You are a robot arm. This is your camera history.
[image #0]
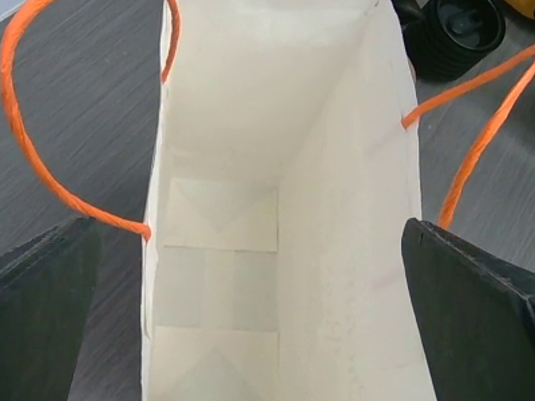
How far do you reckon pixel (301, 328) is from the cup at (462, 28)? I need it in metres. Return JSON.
{"estimate_m": 0.387}
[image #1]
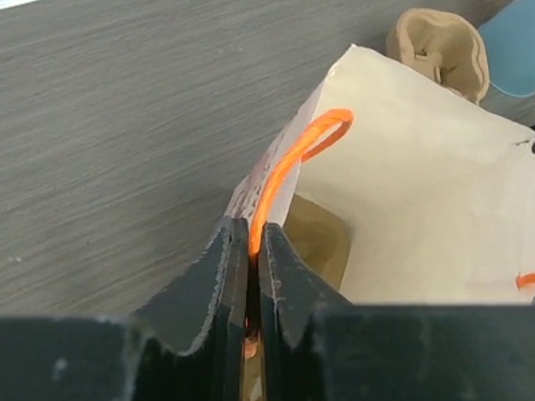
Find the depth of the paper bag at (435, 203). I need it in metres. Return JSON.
{"estimate_m": 0.313}
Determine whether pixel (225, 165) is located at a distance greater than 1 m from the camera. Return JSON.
{"estimate": false}
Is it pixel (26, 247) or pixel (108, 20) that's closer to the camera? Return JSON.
{"estimate": "pixel (26, 247)"}
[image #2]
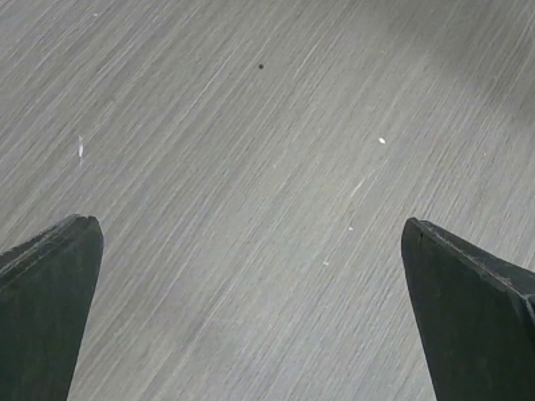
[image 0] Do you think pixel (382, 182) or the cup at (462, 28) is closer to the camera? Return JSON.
{"estimate": "pixel (382, 182)"}
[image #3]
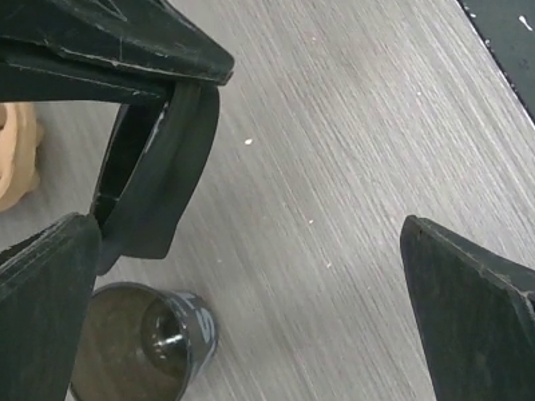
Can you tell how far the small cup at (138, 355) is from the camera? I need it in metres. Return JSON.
{"estimate_m": 0.392}
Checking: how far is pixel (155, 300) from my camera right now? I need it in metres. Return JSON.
{"estimate_m": 0.399}
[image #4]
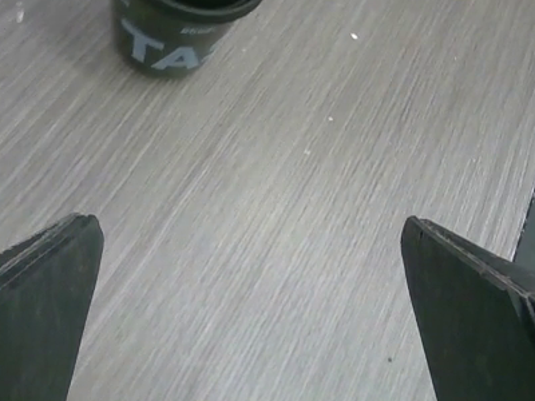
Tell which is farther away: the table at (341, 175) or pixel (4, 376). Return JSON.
{"estimate": "table at (341, 175)"}
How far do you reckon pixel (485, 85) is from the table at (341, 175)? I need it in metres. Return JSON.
{"estimate_m": 0.174}
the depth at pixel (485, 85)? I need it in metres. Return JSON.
{"estimate_m": 0.441}
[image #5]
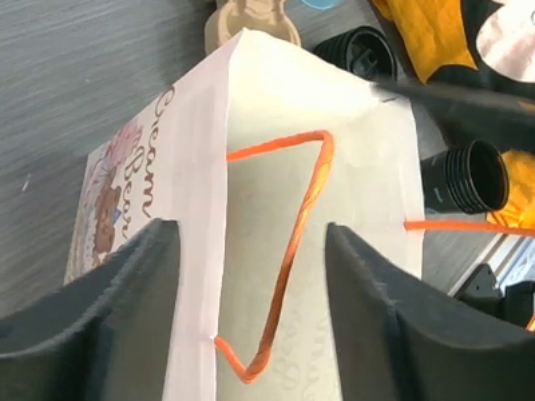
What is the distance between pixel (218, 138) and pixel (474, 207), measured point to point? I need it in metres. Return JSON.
{"estimate_m": 0.462}
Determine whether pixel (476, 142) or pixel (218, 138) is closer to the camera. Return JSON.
{"estimate": "pixel (218, 138)"}
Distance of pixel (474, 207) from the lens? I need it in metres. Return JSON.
{"estimate_m": 0.612}
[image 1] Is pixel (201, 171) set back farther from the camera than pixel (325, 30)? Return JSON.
{"estimate": false}
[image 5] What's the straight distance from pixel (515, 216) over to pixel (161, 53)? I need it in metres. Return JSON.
{"estimate_m": 0.594}
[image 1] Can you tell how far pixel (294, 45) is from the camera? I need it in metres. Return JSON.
{"estimate_m": 0.558}
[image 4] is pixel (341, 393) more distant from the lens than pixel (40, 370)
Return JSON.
{"estimate": true}
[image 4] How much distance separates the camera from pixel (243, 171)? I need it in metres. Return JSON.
{"estimate_m": 0.339}
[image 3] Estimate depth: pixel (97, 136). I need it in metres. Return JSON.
{"estimate_m": 0.452}
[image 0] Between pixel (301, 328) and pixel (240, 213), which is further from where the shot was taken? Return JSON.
{"estimate": "pixel (240, 213)"}
